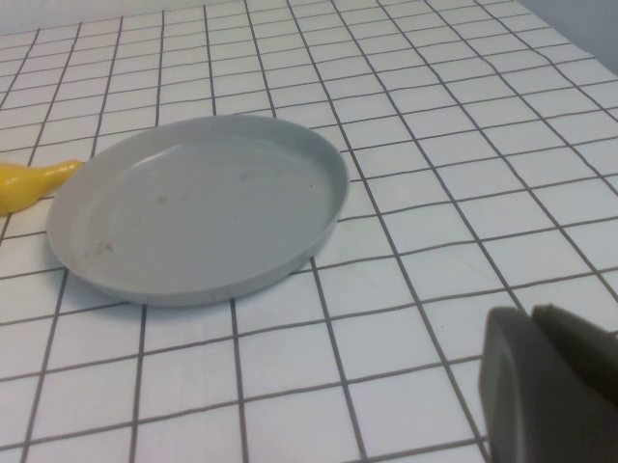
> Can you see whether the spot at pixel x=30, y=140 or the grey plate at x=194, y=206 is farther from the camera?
The spot at pixel x=30, y=140
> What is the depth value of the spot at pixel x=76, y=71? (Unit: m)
0.624 m
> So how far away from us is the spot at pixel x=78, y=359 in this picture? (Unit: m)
0.313 m
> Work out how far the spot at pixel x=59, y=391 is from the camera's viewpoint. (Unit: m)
0.297 m
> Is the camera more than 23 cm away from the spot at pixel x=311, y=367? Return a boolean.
True
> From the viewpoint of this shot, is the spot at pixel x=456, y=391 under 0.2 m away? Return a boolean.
False
